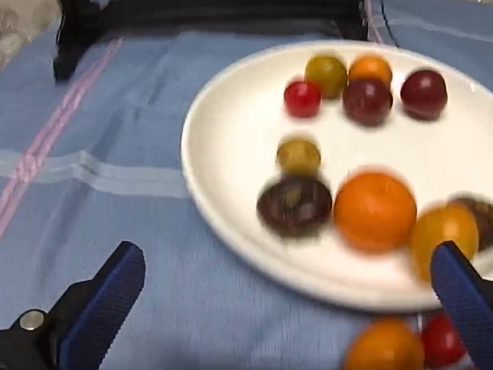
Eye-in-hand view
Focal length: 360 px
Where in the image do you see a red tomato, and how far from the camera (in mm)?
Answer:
302,97, 270 mm
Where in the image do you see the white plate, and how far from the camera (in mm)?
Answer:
466,137, 271 mm
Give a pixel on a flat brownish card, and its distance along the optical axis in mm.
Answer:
No flat brownish card in view, so I can't say.
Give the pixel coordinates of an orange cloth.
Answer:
There isn't an orange cloth in this view.
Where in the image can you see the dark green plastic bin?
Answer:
The camera can't see the dark green plastic bin from here.
